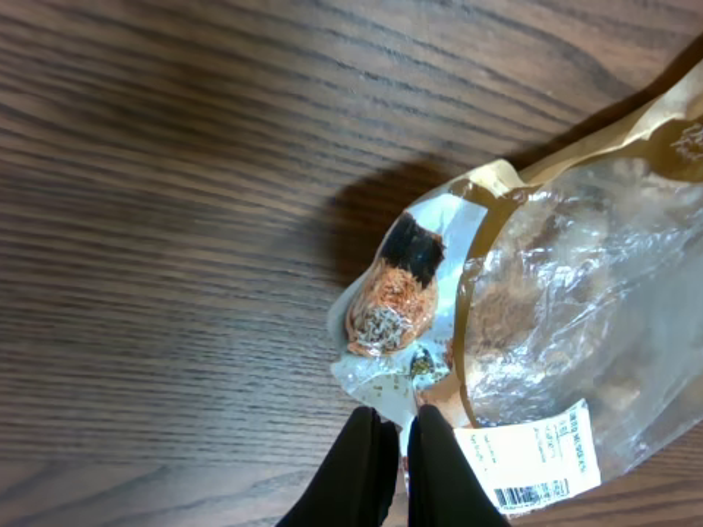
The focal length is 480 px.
How far does the camera sit from the point at (558, 259)?
The point at (558, 259) appears at a camera distance of 4.9 inches.
camera to the point at (404, 281) distance pls
Along the camera's viewing axis, the point at (404, 281) is 4.5 inches out.
how far away is the point at (404, 281) from the point at (519, 72)
A string stretched from the point at (519, 72) to the point at (404, 281) would measure 2.9 inches.
need distance the point at (558, 259) to the point at (432, 330)
As the crow flies, the point at (558, 259) to the point at (432, 330) is 1.6 inches.
How far is the point at (519, 72) from me, looking through this camera?
The point at (519, 72) sits 5.3 inches from the camera.
Let me know whether the point at (432, 330) is farther from the camera than 2 inches.
Yes
I'd like to know which is nearer the camera: the point at (415, 290) or the point at (163, 416).
The nearer to the camera, of the point at (415, 290) and the point at (163, 416), is the point at (415, 290).
Can you tell if the point at (566, 337) is more than 2.7 inches away from the camera?
Yes
